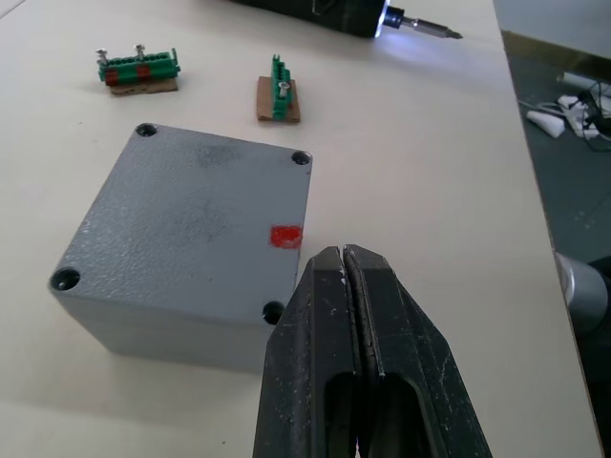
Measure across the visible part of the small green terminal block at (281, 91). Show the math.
Actual span: about 3.9 cm
Edge pixels: (281, 61), (281, 119)
Span in pixels = 119 - 61 = 58 px
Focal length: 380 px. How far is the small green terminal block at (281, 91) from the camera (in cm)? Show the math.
Depth = focal length * actual span / span in pixels = 380 * 3.9 / 58 = 25.6 cm
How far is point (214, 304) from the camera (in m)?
0.108
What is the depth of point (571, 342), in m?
0.185
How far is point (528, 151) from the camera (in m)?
0.272
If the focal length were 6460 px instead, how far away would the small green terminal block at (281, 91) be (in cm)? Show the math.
Depth = focal length * actual span / span in pixels = 6460 * 3.9 / 58 = 434.4 cm
